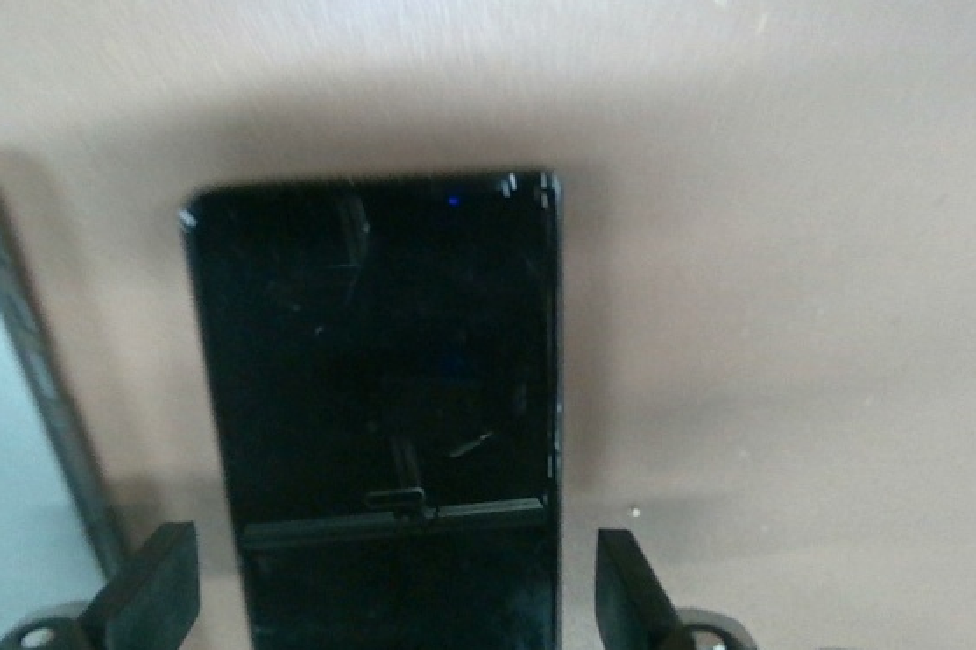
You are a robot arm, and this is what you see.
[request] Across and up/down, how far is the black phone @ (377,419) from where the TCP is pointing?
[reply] Adjust 0.1 inches to the left and 1.5 inches up.
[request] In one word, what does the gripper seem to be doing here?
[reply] Grasping
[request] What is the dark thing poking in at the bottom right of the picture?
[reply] It looks like one of the gripper's black fingers.
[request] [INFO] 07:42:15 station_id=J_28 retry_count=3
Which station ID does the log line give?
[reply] The log line gives the station ID as J_28.
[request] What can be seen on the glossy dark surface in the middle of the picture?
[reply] It shows pale reflections, including a light band running across its lower part.
